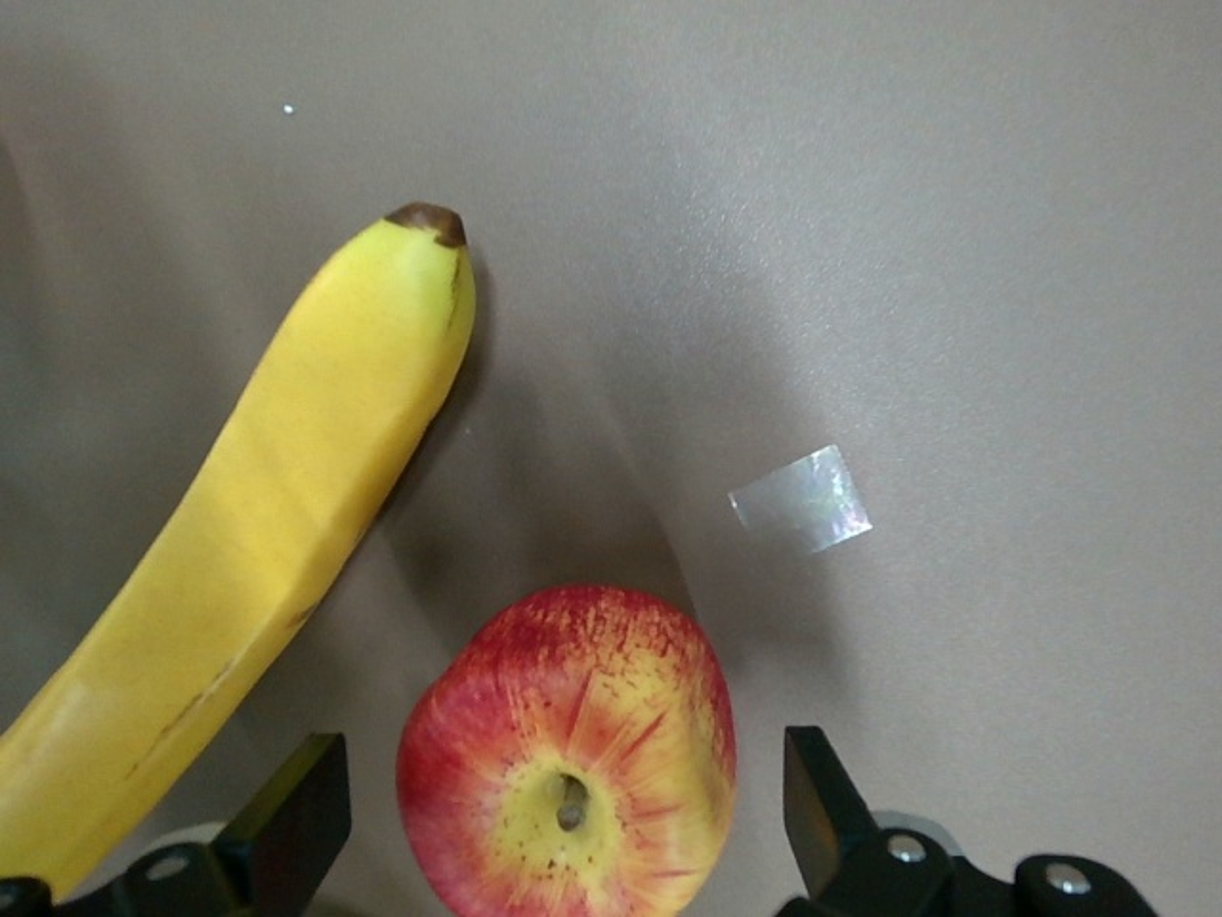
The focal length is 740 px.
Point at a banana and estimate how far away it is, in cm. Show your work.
Position in the image: (346, 390)
Edge pixels: (176, 509), (316, 605)
Size in the image = √((316 - 176)² + (605 - 509)²) = 170 px
True size ≈ 3.9 cm
Distance from the camera = focal length × true size / size in the image = 740 × 3.9 / 170 = 17.0 cm
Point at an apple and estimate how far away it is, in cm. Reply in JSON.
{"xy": [566, 763], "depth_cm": 13.8}
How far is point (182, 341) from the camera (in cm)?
19.9
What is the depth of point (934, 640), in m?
0.19
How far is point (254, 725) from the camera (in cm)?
21.4
